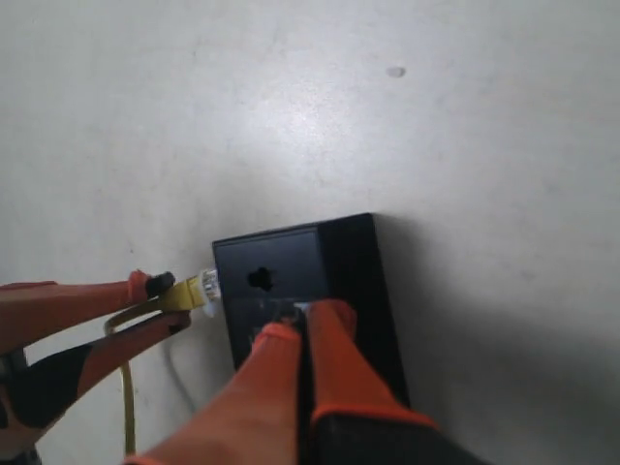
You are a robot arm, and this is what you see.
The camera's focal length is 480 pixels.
Operator: How far does the camera sit from point 455,320?
Robot: About 12.3 cm from the camera.
Operator: How far does the camera sit from point 503,426?
Robot: About 11.7 cm from the camera.
Operator: How far does the camera sit from point 482,377?
Robot: About 11.9 cm from the camera.
Operator: How far does the camera sit from point 136,84?
Robot: About 22.8 cm from the camera.
Operator: How far does the camera sit from point 475,60?
Robot: About 11.0 cm from the camera.
Operator: How far does the camera sit from point 21,389?
Robot: About 15.8 cm from the camera.
Operator: Kindly provide the distance between point 503,426 and point 92,124.
Robot: Around 25.0 cm.
